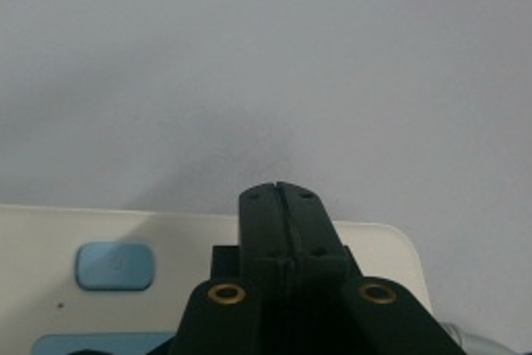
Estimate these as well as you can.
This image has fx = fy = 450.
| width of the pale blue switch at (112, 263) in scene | 1.2 cm |
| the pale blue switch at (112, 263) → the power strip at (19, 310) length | 2.3 cm |
